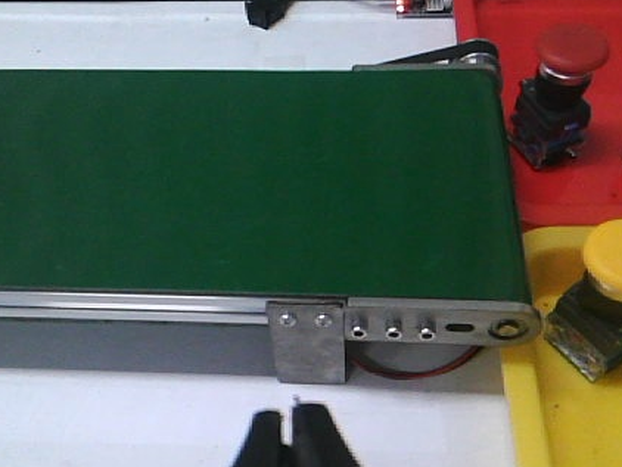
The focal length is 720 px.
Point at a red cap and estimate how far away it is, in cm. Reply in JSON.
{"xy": [572, 47], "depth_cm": 38.3}
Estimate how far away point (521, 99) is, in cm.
42.3
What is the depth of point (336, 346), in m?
0.326
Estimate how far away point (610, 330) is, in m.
0.321
